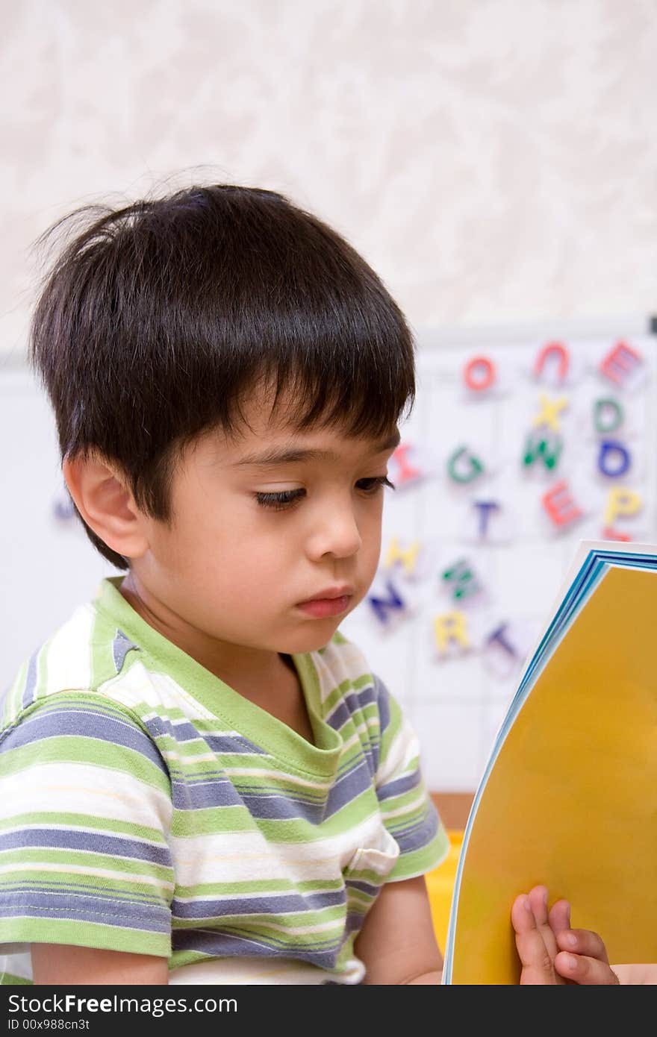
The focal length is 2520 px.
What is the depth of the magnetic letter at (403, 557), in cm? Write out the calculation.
Edges: (413, 542), (406, 575)
Actual size ~ 3.3 cm
Size in the image = sqrt((413 - 406)**2 + (575 - 542)**2) = 34 px
Depth = focal length * actual size / size in the image = 2520 * 3.3 / 34 = 244.6 cm
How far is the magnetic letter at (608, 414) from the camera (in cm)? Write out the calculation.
Edges: (608, 397), (608, 435)
Actual size ~ 3.6 cm
Size in the image = 435 - 397 = 38 px
Depth = focal length * actual size / size in the image = 2520 * 3.6 / 38 = 238.7 cm
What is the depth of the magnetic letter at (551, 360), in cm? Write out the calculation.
Edges: (552, 341), (552, 383)
Actual size ~ 4.0 cm
Size in the image = 383 - 341 = 42 px
Depth = focal length * actual size / size in the image = 2520 * 4.0 / 42 = 240.0 cm
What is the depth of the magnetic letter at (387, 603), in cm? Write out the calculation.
Edges: (370, 594), (391, 623)
Actual size ~ 3.5 cm
Size in the image = sqrt((391 - 370)**2 + (623 - 594)**2) = 36 px
Depth = focal length * actual size / size in the image = 2520 * 3.5 / 36 = 245.0 cm
